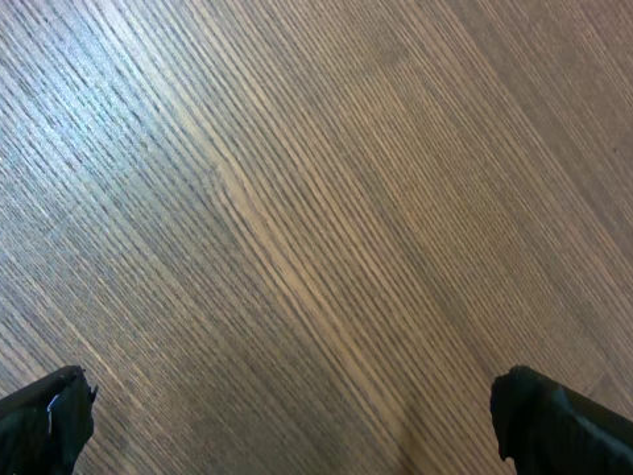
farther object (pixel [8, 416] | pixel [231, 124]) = Pixel [231, 124].
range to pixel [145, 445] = 12.8 centimetres.
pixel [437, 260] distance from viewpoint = 17.1 centimetres.
